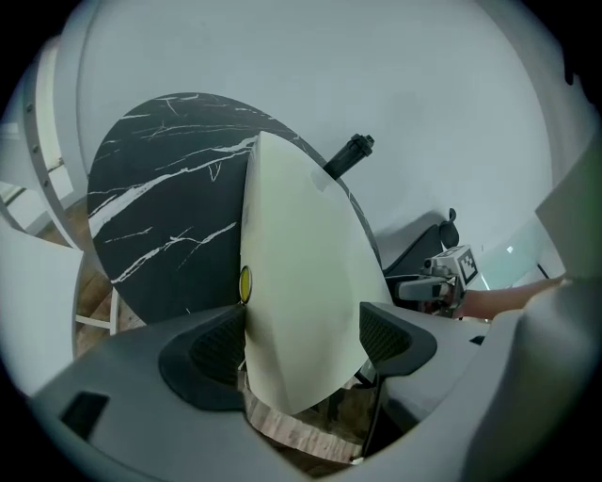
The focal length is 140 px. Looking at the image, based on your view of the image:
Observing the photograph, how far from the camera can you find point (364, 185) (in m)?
0.812

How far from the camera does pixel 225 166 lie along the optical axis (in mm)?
194

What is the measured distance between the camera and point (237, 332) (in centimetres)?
8.4

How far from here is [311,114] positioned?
2.074 ft

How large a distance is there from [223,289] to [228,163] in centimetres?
19.5

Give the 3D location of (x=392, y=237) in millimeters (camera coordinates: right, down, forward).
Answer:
(687, -15, 974)

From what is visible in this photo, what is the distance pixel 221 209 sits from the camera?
15.9 centimetres

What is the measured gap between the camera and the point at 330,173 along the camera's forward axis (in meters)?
0.499

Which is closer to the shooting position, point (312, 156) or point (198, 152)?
point (198, 152)

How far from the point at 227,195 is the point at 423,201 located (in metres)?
1.104

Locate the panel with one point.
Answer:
[302, 281]

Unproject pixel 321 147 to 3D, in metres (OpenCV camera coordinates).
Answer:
(0.109, -0.528, 0.726)

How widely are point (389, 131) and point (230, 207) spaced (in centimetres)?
92.6

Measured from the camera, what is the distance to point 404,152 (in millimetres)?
643

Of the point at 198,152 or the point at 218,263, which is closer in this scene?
the point at 218,263

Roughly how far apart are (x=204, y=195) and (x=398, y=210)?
3.435ft

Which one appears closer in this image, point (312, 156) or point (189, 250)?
point (189, 250)

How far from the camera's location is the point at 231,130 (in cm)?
25.4
